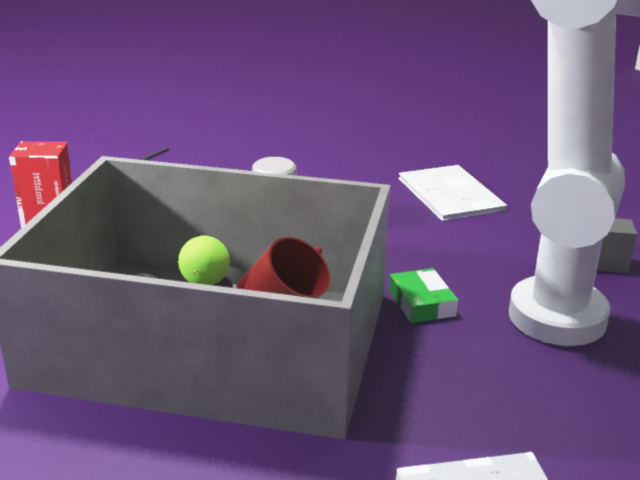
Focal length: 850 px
<question>What's the 3D distance the book near (452, 192) to point (314, 336)? A rough figure will do.</question>
<answer>66 cm</answer>
<question>The box near (423, 295) and the book near (452, 192): which of them is farther from the lens?</question>
<answer>the book</answer>
<question>need distance point (580, 286) to the box near (423, 295)
A rough figure will do.</question>
<answer>20 cm</answer>
<question>How far is point (129, 236) to point (235, 151)? A rough figure will do.</question>
<answer>46 cm</answer>
<question>Checking: how far is point (344, 357) from my camera right now? A rough figure will do.</question>
<answer>88 cm</answer>
<question>point (235, 151) further than 200 cm from cam</question>
<answer>no</answer>
<question>Please tell me whether point (314, 336) or point (453, 294) is farther from the camera.</question>
<answer>point (453, 294)</answer>
